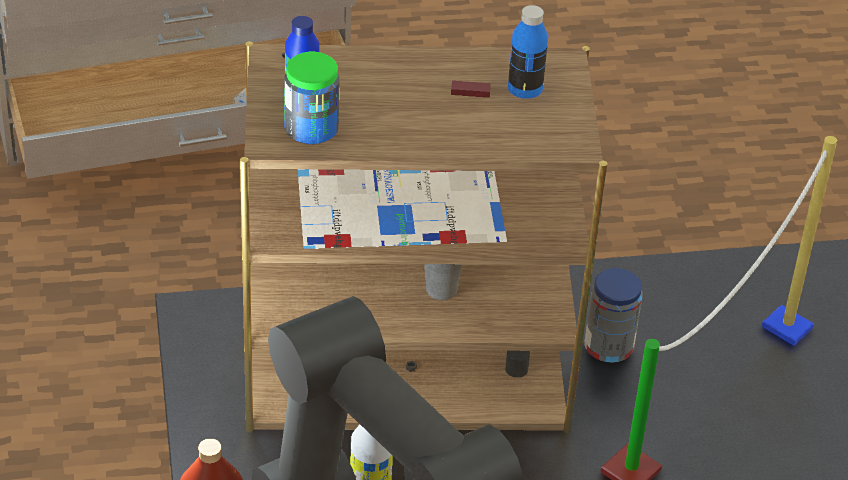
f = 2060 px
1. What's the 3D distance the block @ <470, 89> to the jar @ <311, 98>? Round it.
About 0.3 m
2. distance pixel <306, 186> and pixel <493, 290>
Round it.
About 0.3 m
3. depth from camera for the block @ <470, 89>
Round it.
About 3.0 m
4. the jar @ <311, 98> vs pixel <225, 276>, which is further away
Pixel <225, 276>
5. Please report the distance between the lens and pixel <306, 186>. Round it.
About 3.1 m
